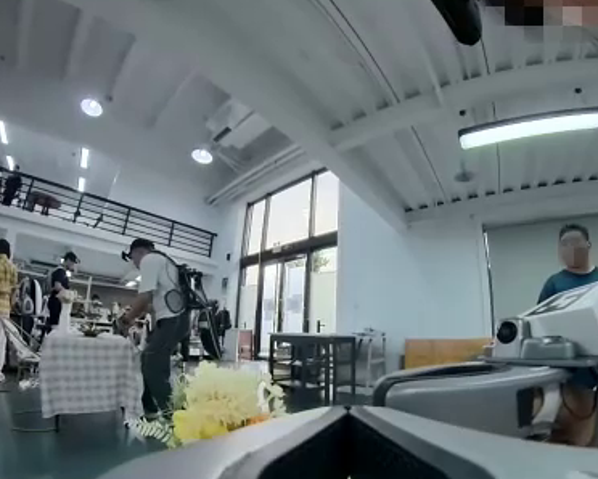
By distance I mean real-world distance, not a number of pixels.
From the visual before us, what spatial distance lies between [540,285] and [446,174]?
1878mm

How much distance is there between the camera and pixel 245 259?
6383 mm

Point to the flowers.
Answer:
[222, 401]

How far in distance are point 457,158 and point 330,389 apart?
9.940 ft

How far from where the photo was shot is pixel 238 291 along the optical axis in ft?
20.382

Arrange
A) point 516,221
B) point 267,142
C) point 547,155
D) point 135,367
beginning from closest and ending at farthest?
point 135,367
point 547,155
point 516,221
point 267,142

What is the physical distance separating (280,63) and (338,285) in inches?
124.86

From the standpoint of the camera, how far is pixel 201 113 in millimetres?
5329

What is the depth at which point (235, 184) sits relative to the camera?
256.54 inches

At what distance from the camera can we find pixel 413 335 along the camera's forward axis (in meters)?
2.896

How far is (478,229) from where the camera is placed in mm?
2780

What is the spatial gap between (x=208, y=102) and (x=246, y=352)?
5537 millimetres

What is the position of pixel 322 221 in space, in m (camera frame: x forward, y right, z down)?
(5.100, 0.477, -0.392)

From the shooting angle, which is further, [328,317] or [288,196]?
[288,196]

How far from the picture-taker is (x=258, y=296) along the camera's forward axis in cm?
564.1

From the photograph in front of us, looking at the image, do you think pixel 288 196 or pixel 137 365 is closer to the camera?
pixel 137 365

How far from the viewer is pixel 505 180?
2.361 metres

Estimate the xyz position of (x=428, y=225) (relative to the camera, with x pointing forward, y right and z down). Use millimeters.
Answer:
(3264, 1871, -253)
